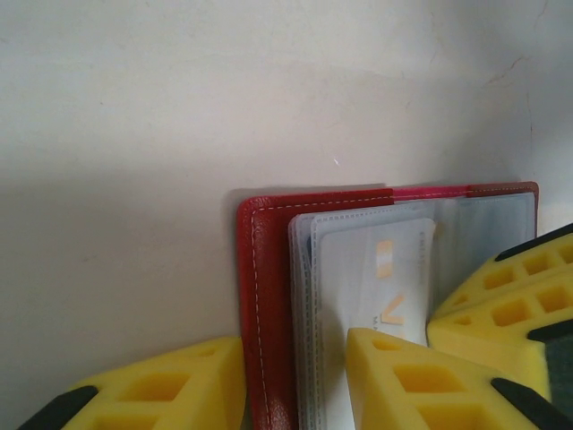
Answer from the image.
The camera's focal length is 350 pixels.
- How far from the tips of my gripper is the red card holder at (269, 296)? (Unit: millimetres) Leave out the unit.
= 17
